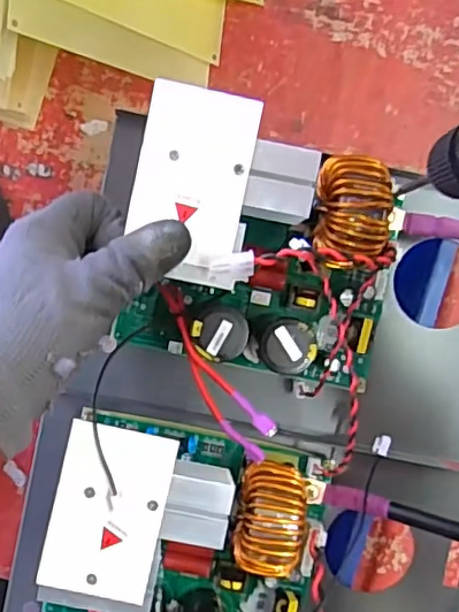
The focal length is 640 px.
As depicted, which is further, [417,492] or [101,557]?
[417,492]

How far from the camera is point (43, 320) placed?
0.259m

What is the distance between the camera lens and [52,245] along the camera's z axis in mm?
279

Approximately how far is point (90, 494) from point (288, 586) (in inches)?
5.57

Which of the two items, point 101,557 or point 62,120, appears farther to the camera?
point 62,120

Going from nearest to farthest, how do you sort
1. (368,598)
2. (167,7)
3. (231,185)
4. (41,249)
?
1. (41,249)
2. (231,185)
3. (368,598)
4. (167,7)

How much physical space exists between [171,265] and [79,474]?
10.8cm

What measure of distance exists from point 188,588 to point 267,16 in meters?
0.391

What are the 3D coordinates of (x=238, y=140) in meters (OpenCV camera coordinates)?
(0.004, -0.077, 0.306)

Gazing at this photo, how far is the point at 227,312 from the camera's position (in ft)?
1.054

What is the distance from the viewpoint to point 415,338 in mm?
395

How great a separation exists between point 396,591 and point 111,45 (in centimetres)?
38.6

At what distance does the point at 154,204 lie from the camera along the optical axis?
30.2 centimetres

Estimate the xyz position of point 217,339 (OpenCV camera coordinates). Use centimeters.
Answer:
(-0.6, 1.7, 32.0)

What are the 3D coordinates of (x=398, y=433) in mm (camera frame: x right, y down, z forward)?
(103, 78, 398)

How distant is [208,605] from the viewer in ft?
1.169

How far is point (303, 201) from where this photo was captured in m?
0.312

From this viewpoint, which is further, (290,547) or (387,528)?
(387,528)

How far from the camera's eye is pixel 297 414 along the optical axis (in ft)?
1.260

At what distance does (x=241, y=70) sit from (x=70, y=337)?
287 mm

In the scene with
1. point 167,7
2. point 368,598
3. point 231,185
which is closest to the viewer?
point 231,185

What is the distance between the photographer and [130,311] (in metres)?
0.367

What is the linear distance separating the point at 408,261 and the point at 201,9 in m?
0.227
